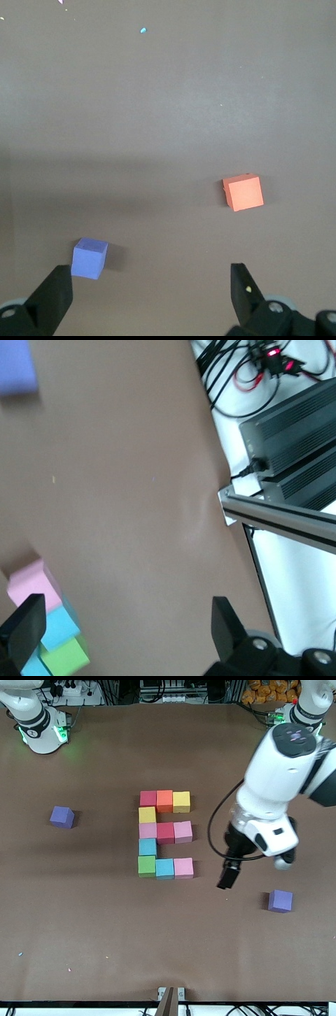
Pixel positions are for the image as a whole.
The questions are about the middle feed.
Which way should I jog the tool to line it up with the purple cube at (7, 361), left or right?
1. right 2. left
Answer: 2.
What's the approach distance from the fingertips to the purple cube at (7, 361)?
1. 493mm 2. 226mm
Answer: 2.
